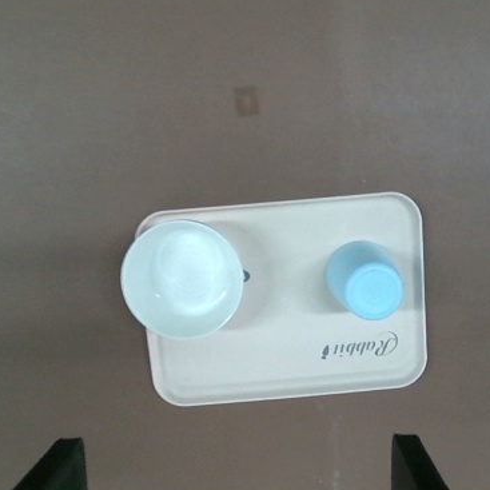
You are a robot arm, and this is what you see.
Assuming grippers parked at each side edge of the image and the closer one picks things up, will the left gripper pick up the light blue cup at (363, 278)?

no

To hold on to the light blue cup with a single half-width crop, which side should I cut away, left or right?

left

